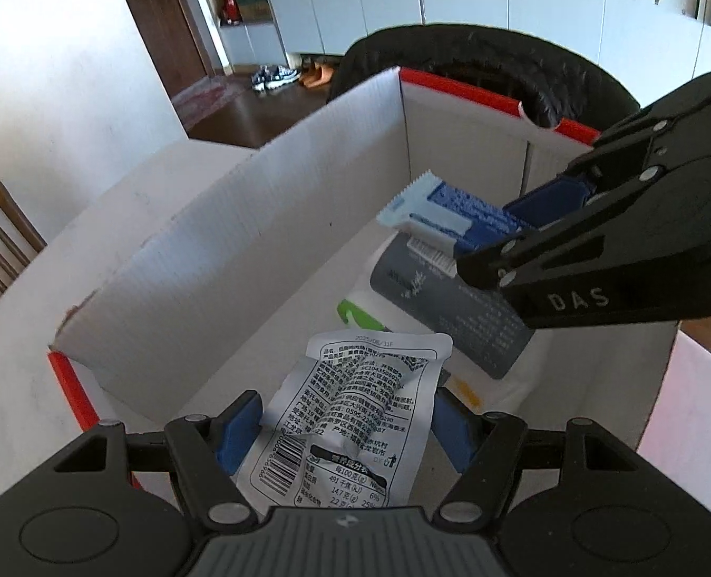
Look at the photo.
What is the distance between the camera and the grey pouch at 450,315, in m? roughly 0.197 m
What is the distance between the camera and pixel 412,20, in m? roughly 1.562 m
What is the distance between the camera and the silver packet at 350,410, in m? roughly 0.133 m
